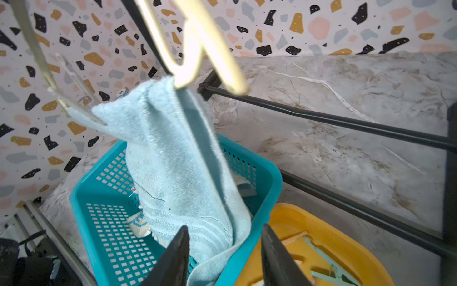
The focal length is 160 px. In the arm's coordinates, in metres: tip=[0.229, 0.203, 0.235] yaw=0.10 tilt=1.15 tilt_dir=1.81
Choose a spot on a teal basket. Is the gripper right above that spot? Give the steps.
Teal basket: at (270, 174)
Going straight down, the gripper lands at: (265, 261)
Gap right in the image: about 0.030 m
Gap up in the image: about 0.088 m
Image right, in the arm's axes = (cos(yaw), sin(yaw)) = (cos(0.10), sin(0.10)) = (0.995, 0.100)
Image up, in the arm's axes = (-sin(yaw), cos(yaw)) = (-0.100, 0.995)
Move = gap right * image right + gap up * image up = 0.030 * (0.995, 0.100) + 0.088 * (-0.100, 0.995) = (0.021, 0.091) m
Goal = tip + move = (0.229, 0.203) + (0.021, 0.091) = (0.250, 0.294) m
Distance to move = sqrt(0.021^2 + 0.091^2) = 0.093 m
Lined up (within 0.02 m)? 0.093 >= 0.02, so no
